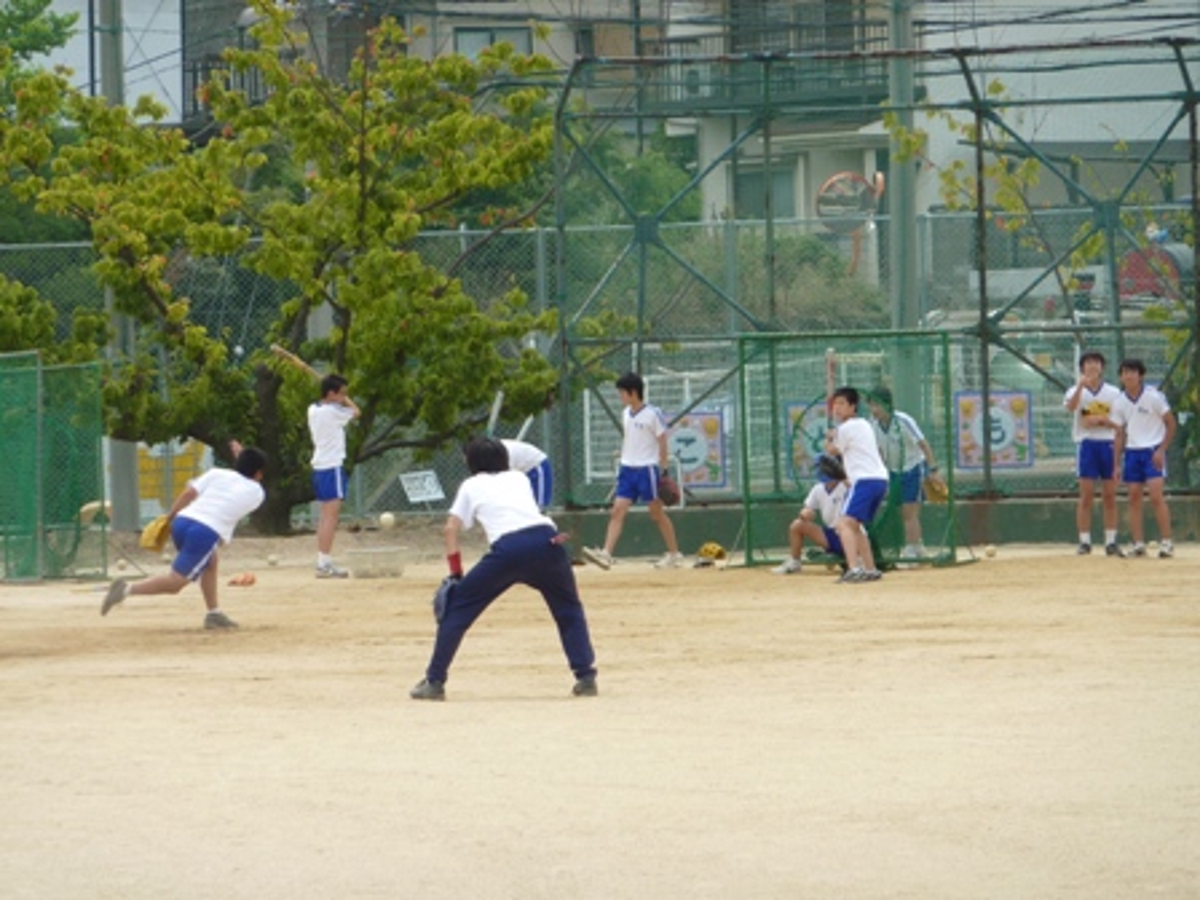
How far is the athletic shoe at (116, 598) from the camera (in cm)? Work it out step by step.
Edges: (121, 577), (105, 616)
True size parallel to the image plane ≈ 27.5 cm
Apparent size = √((121 − 105)² + (616 − 577)²) = 42 px
Focal length ≈ 7770 px
Distance from the camera = focal length × true size / apparent size = 7770 × 27.5 / 42 = 5087.5 cm
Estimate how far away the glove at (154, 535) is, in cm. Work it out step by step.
Edges: (158, 516), (158, 552)
True size parallel to the image plane ≈ 23.6 cm
Apparent size = 552 − 516 = 36 px
Distance from the camera = focal length × true size / apparent size = 7770 × 23.6 / 36 = 5093.7 cm
